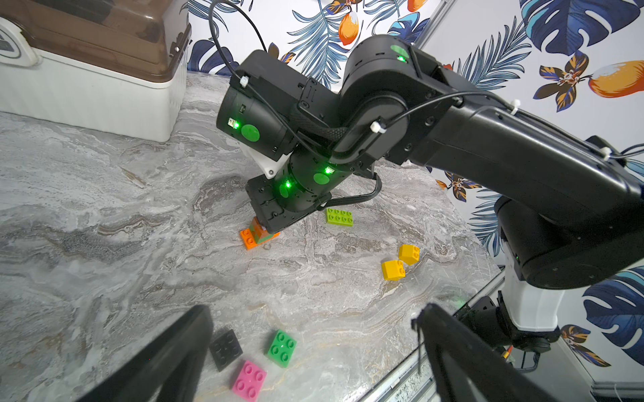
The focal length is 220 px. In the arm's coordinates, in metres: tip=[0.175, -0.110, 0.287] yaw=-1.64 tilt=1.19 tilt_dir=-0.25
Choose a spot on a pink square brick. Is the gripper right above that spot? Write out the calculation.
Pink square brick: at (249, 381)
Where the gripper would land: (230, 363)
Offset right in the image ≈ 0.027 m
Offset up in the image ≈ -0.017 m
Image right, in the arm's axes = (cos(yaw), sin(yaw)) = (cos(-1.64), sin(-1.64)) = (-0.069, -0.998)
Image up, in the arm's axes = (-sin(yaw), cos(yaw)) = (0.998, -0.069)
Move = offset right * image right + offset up * image up = 0.027 * (-0.069, -0.998) + (-0.017) * (0.998, -0.069) = (-0.019, -0.026) m
Target = tip + move = (0.175, -0.110) + (-0.019, -0.026) = (0.156, -0.136) m
Length of the move = sqrt((-0.019)^2 + (-0.026)^2) = 0.032 m
Lined up (within 0.02 m)? 0.032 >= 0.02, so no
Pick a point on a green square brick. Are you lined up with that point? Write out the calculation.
Green square brick: at (280, 350)
Where the gripper would land: (230, 363)
Offset right in the image ≈ 0.064 m
Offset up in the image ≈ 0.014 m
Image right, in the arm's axes = (cos(yaw), sin(yaw)) = (cos(-1.64), sin(-1.64)) = (-0.069, -0.998)
Image up, in the arm's axes = (-sin(yaw), cos(yaw)) = (0.998, -0.069)
Move = offset right * image right + offset up * image up = 0.064 * (-0.069, -0.998) + 0.014 * (0.998, -0.069) = (0.010, -0.065) m
Target = tip + move = (0.175, -0.110) + (0.010, -0.065) = (0.185, -0.175) m
Length of the move = sqrt(0.010^2 + (-0.065)^2) = 0.066 m
Lined up (within 0.02 m)? 0.066 >= 0.02, so no
